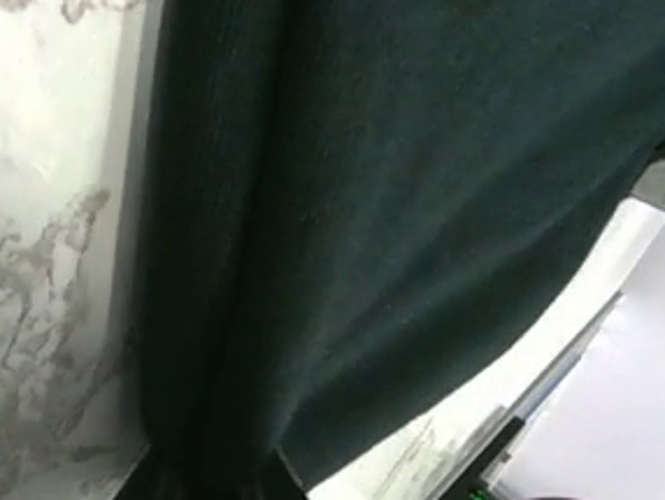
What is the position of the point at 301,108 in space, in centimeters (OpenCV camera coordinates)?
(-0.4, -1.6, 10.4)

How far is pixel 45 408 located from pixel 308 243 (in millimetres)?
38

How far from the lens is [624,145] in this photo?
235mm

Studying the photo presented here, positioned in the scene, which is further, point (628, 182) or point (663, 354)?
point (663, 354)

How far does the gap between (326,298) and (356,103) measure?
0.030 meters

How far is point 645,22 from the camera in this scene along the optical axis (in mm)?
192

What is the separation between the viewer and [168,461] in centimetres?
12.2

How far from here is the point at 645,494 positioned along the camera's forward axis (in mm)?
916

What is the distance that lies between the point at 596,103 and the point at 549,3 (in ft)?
0.192

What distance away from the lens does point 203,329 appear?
0.115 meters

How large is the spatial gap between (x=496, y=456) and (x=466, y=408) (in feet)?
0.767

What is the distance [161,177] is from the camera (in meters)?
0.098

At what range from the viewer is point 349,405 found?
18.5 cm

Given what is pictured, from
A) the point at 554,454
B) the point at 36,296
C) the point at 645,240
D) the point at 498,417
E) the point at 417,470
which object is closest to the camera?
the point at 36,296

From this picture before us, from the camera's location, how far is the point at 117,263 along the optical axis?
10.2cm

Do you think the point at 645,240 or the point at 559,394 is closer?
the point at 645,240

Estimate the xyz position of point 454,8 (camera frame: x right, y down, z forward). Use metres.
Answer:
(0.015, -0.030, 0.122)

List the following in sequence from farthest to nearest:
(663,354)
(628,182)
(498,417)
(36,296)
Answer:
(663,354)
(498,417)
(628,182)
(36,296)

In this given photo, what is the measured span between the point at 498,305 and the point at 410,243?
0.072m

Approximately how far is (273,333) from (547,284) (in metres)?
0.146

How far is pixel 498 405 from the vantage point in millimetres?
588

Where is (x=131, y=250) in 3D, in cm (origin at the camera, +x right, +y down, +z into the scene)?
(-2.3, 0.0, 10.3)

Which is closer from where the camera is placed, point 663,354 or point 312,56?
point 312,56
